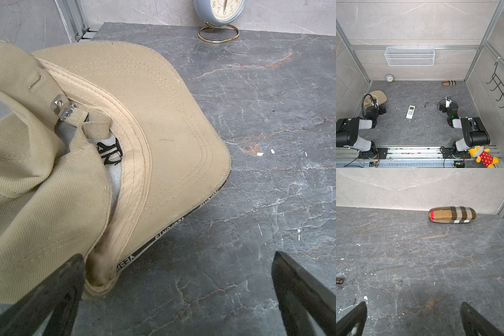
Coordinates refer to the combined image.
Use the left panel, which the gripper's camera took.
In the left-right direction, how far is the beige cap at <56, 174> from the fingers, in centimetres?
left by 9
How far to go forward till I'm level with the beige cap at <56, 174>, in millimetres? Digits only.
59
